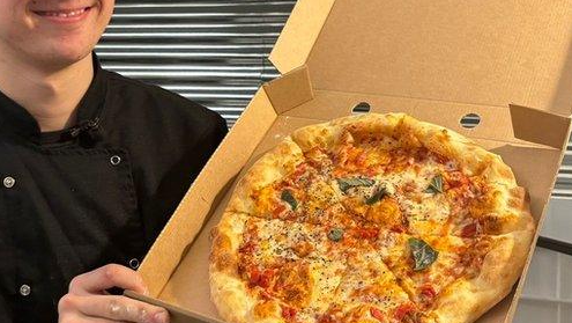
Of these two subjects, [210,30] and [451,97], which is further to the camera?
[210,30]

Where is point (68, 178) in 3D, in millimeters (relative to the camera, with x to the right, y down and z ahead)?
(-398, 32, 1313)

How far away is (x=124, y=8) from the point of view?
9.37 feet

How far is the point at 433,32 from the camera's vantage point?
4.47 feet

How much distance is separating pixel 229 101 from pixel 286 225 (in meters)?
1.55

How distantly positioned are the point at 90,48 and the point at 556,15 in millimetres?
807

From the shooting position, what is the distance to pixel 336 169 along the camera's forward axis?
4.39ft

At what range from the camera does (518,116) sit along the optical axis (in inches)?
47.6

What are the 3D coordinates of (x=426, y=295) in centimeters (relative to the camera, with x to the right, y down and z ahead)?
(21, 20, 114)

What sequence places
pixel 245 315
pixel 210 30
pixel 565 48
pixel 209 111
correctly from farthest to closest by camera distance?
1. pixel 210 30
2. pixel 209 111
3. pixel 565 48
4. pixel 245 315

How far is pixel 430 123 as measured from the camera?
1.31m

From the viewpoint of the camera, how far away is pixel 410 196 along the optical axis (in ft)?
4.25

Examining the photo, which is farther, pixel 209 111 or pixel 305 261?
pixel 209 111

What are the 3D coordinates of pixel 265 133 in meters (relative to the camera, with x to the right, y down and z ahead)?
(-0.04, -0.05, 1.37)

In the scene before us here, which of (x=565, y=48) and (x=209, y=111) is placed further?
(x=209, y=111)

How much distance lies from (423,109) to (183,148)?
1.52ft

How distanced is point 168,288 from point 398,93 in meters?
0.54

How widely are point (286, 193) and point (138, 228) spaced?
0.29 metres

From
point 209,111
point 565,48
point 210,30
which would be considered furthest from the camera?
point 210,30

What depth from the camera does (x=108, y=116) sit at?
1397 millimetres

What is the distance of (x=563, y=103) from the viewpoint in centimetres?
125

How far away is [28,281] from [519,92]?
2.95 feet

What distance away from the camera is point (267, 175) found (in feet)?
4.20
